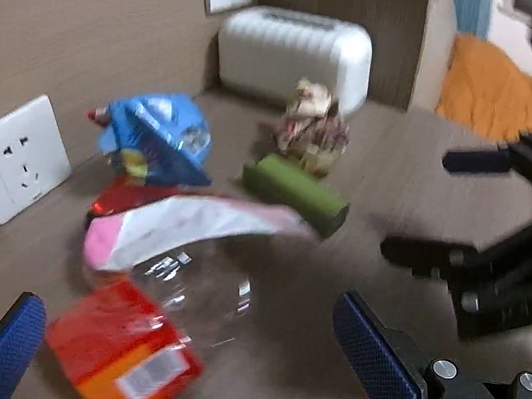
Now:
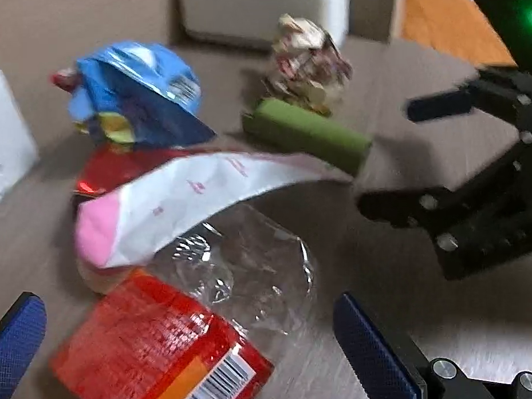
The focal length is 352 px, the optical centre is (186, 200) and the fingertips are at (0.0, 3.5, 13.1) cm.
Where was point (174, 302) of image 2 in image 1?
[141, 305]
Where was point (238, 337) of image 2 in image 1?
[183, 341]
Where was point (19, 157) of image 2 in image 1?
[55, 170]
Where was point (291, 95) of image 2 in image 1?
[289, 155]
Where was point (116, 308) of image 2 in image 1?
[100, 302]
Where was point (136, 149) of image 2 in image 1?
[148, 182]
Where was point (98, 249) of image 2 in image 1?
[97, 256]
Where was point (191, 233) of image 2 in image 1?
[165, 255]
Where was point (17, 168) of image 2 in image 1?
[52, 179]
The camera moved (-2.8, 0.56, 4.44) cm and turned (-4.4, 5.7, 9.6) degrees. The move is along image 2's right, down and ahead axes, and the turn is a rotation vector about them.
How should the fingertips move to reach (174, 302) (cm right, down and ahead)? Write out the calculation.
Match in image 1: (141, 305)
Lens distortion: small
Without the rotation = (141, 305) rotated by (4.4, -5.7, -9.6) degrees = (122, 286)
Disparity in x = 122 − 174 = -52 px
Pixels from centre = 122 − 186 = -64 px
Depth = (focal length × move right − pixels from centre × move ahead) ÷ disparity = (352 × (-2.8) − (-64) × 4.44) ÷ (-52) = (-985.6 − (-284.16)) ÷ (-52) = -701.44 ÷ (-52) = 13.5 cm
Right of the camera = (x − centre x) × depth ÷ focal length = (174 − 186) × 13.5 ÷ 352 = -0.5 cm
Down from the camera = (y − centre y) × depth ÷ focal length = (302 − 200) × 13.5 ÷ 352 = 3.9 cm
Offset = (right, down, depth) − fingertips = (-0.5, 3.9, 13.5) − (0.0, 3.5, 13.1) = (-0.5, 0.4, 0.4) cm
Between the fingers? yes
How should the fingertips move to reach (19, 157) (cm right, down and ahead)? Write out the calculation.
Match in image 1: (55, 170)
Lens distortion: too large to triangulate
Estimated depth ≈ 24.1 cm
Right of the camera ≈ -12.5 cm
Down from the camera ≈ -3.3 cm
Offset = (right, down, depth) − fingertips = (-12.5, -3.3, 24.1) − (0.0, 3.5, 13.1) = (-12.5, -6.8, 11.0) cm
Between the fingers? no
